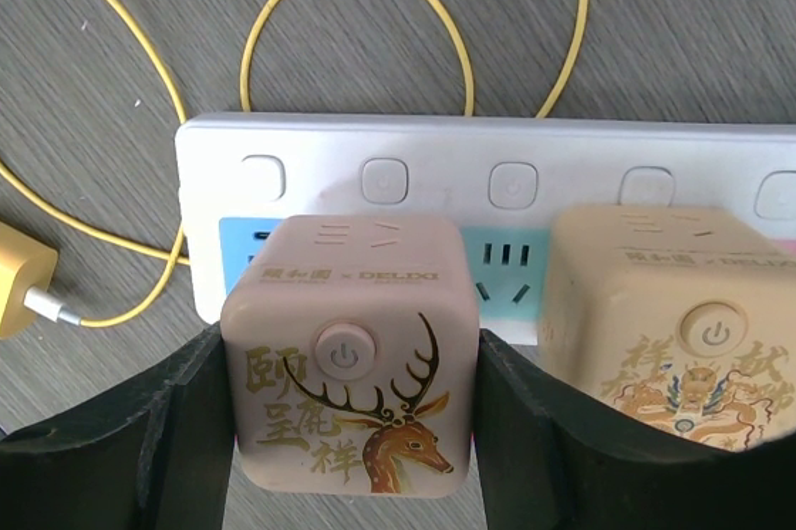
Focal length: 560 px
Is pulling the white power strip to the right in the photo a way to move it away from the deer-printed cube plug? Yes
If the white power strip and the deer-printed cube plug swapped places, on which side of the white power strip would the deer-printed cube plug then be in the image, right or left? Right
